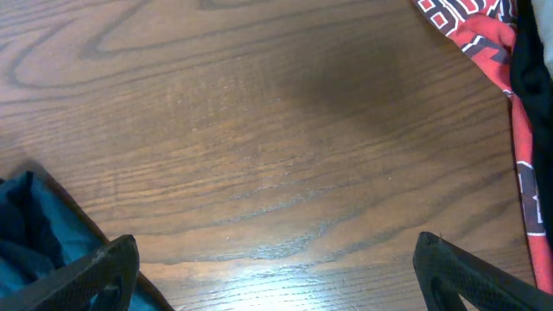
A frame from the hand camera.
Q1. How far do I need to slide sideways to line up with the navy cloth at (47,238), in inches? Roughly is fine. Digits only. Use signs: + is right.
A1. -9

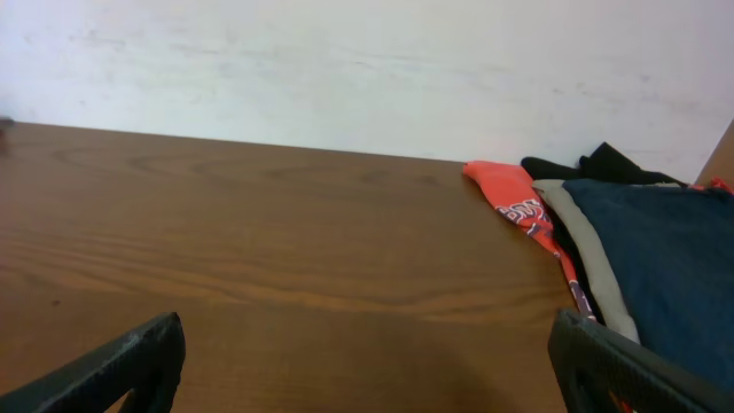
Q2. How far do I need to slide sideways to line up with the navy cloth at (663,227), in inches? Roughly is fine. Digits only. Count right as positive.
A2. 13

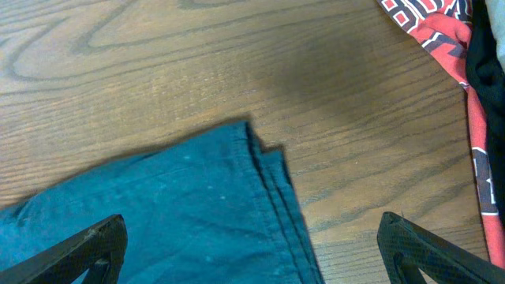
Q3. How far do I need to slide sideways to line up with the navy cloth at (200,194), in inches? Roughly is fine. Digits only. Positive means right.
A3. -2

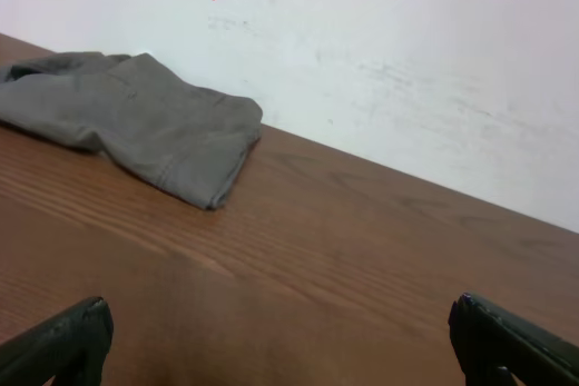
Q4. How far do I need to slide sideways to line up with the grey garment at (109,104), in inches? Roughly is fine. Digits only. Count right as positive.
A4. -8

